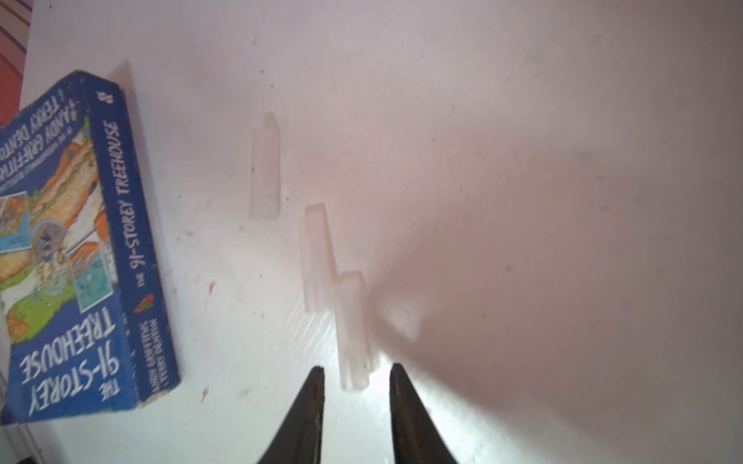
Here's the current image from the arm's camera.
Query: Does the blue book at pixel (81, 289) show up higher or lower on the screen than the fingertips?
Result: higher
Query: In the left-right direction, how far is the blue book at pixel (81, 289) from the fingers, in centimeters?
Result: left: 17.9 cm
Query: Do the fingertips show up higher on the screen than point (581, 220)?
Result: no
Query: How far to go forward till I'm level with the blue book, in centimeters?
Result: 6.9 cm
